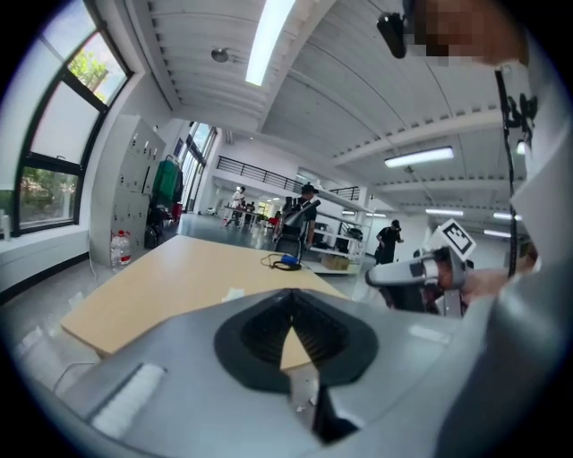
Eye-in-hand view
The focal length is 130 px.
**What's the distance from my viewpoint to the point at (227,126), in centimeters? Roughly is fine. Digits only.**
216

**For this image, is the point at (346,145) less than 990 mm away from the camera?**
Nope.

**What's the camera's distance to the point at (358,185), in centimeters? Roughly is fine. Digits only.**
365

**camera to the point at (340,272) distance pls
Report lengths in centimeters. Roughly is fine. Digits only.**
301

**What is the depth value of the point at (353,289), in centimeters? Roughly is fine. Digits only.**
253

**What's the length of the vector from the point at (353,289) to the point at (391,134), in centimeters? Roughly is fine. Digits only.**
300

